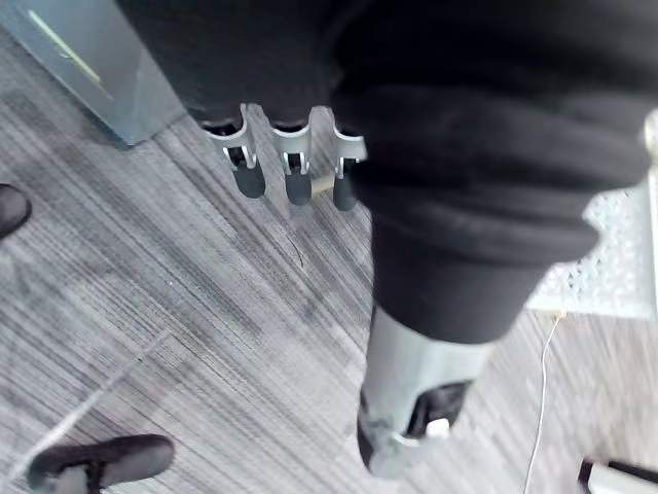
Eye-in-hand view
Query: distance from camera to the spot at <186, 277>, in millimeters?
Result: 598 millimeters
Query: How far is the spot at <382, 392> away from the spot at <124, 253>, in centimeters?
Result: 60.8 centimeters
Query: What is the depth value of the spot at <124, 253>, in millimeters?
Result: 544 millimeters
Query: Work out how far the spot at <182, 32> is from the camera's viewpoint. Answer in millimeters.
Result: 63 millimeters
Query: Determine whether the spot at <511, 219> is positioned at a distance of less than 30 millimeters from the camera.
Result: no
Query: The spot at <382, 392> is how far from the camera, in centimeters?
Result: 7.1 centimeters
